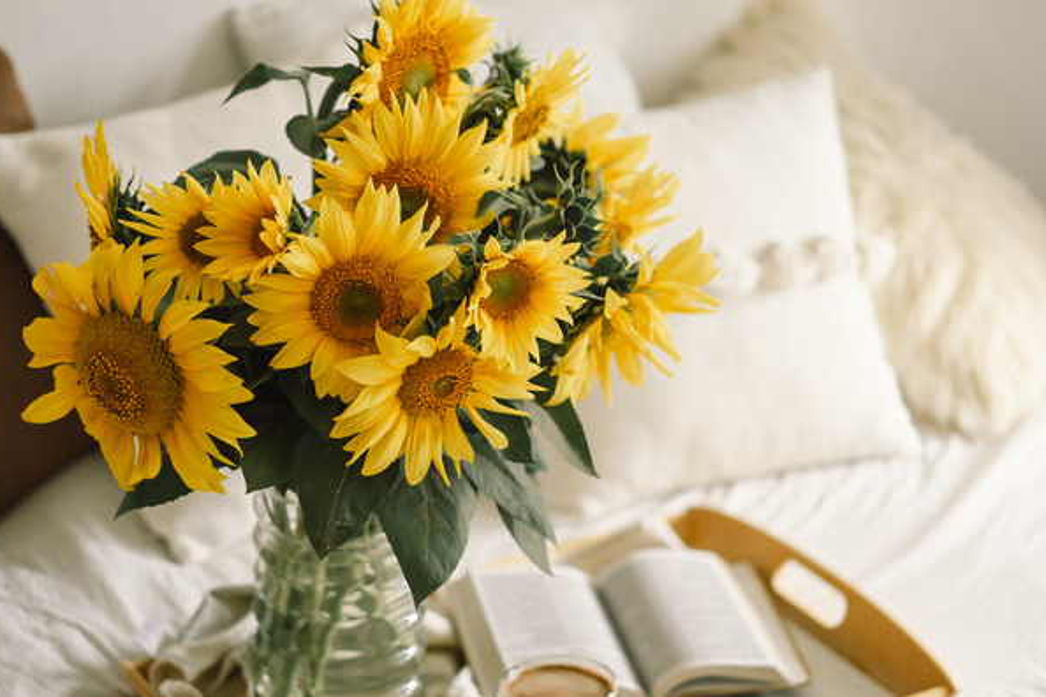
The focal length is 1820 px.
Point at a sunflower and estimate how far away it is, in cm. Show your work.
Pixel: (134, 368)
Endpoints: (55, 264), (220, 490)
Apparent size = sqrt((220 - 55)^2 + (490 - 264)^2) = 280 px
Actual size ≈ 17.1 cm
Distance from the camera = focal length * actual size / apparent size = 1820 * 17.1 / 280 = 111.2 cm
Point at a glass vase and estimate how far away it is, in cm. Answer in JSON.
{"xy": [335, 641], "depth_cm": 127.4}
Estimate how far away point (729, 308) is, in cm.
173.9
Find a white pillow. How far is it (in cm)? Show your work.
Pixel: (154, 161)
Endpoints: (125, 115), (189, 558)
Apparent size = sqrt((189 - 125)^2 + (558 - 115)^2) = 448 px
Actual size ≈ 39.2 cm
Distance from the camera = focal length * actual size / apparent size = 1820 * 39.2 / 448 = 159.2 cm
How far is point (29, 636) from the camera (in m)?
1.469
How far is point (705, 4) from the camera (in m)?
2.125
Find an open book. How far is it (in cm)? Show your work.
Pixel: (633, 625)
Endpoints: (456, 611), (791, 639)
Apparent size = sqrt((791 - 456)^2 + (639 - 611)^2) = 336 px
Actual size ≈ 26.4 cm
Distance from the camera = focal length * actual size / apparent size = 1820 * 26.4 / 336 = 143.0 cm
